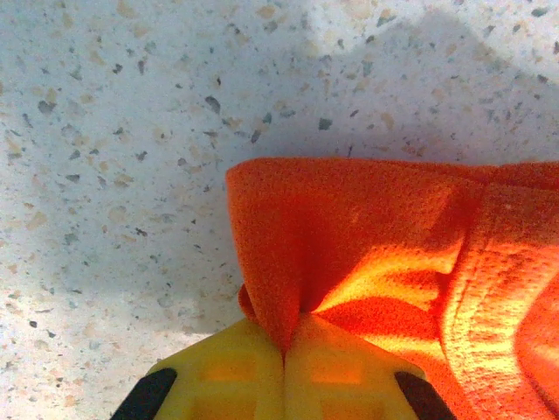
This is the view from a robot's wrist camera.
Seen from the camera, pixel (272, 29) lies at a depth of 7.1 centimetres.
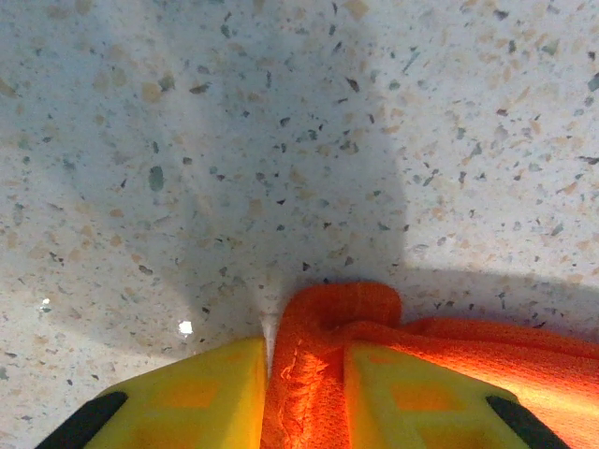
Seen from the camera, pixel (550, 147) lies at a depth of 7.9 centimetres.
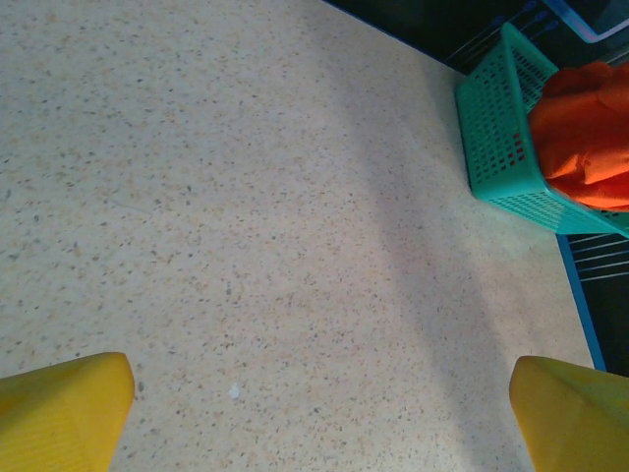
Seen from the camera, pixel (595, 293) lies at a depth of 70.3 centimetres.
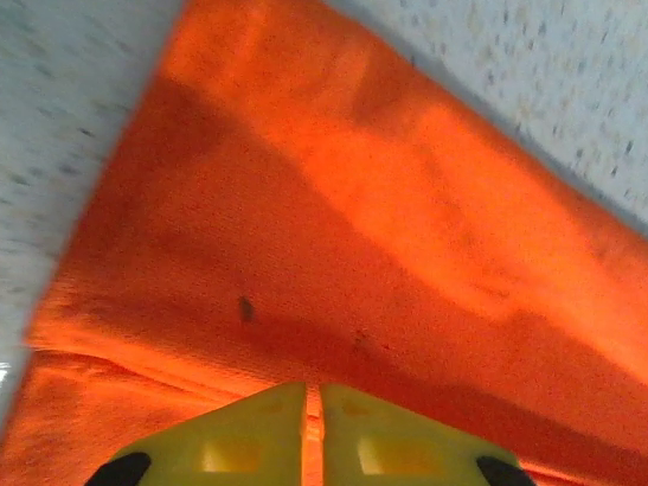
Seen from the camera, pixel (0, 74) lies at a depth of 11.3 centimetres.
